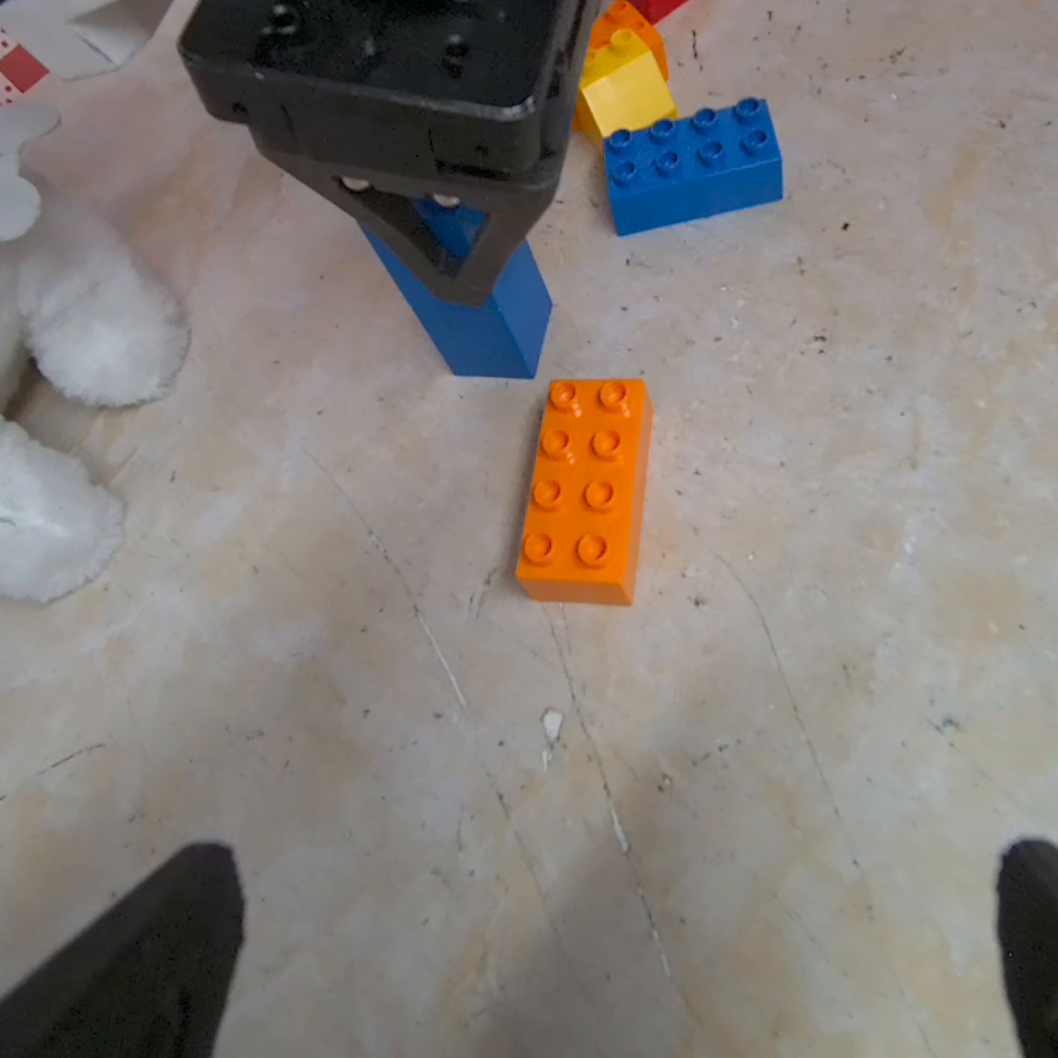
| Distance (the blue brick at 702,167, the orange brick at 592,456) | 11.4 cm |
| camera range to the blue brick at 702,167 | 28.8 cm |
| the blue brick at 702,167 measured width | 3.5 cm |
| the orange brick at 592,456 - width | 3.4 cm |
